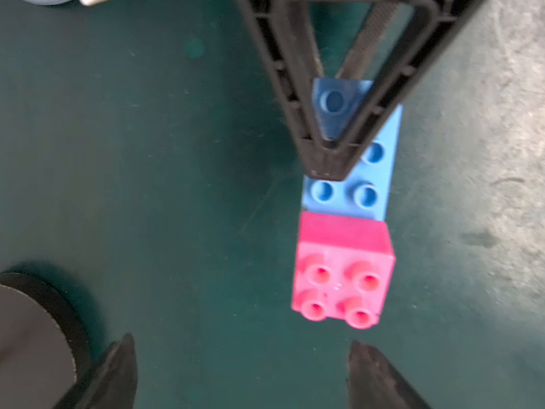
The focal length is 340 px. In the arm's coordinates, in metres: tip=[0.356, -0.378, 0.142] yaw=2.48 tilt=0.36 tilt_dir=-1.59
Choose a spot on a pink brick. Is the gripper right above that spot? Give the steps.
Pink brick: pixel (341, 282)
Where the gripper would land: (288, 217)
Error right in the image: about 0.028 m
Error up in the image: about 0.010 m, ignoring height (the point only appears below the landing spot because of the viewpoint)
Image right, in the arm's axes = (cos(yaw), sin(yaw)) = (cos(2.48), sin(2.48)) = (-0.789, 0.614)
Image up, in the arm's axes = (-sin(yaw), cos(yaw)) = (-0.614, -0.789)
Move = error right * image right + error up * image up = 0.028 * (-0.789, 0.614) + 0.010 * (-0.614, -0.789) = (-0.028, 0.009) m
Target = tip + move = (0.356, -0.378) + (-0.028, 0.009) = (0.328, -0.369) m
Length of the move = sqrt((-0.028)^2 + 0.009^2) = 0.029 m
Lined up (within 0.02 m)? 0.029 >= 0.02, so no
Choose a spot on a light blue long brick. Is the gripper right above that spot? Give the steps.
Light blue long brick: pixel (346, 191)
Where the gripper would land: (288, 217)
Error right in the image: about 0.029 m
Error up in the image: about 0.036 m
Image right, in the arm's axes = (cos(yaw), sin(yaw)) = (cos(2.48), sin(2.48)) = (-0.789, 0.614)
Image up, in the arm's axes = (-sin(yaw), cos(yaw)) = (-0.614, -0.789)
Move = error right * image right + error up * image up = 0.029 * (-0.789, 0.614) + 0.036 * (-0.614, -0.789) = (-0.045, -0.011) m
Target = tip + move = (0.356, -0.378) + (-0.045, -0.011) = (0.311, -0.389) m
Length of the move = sqrt((-0.045)^2 + (-0.011)^2) = 0.046 m
Lined up (within 0.02 m)? 0.046 >= 0.02, so no
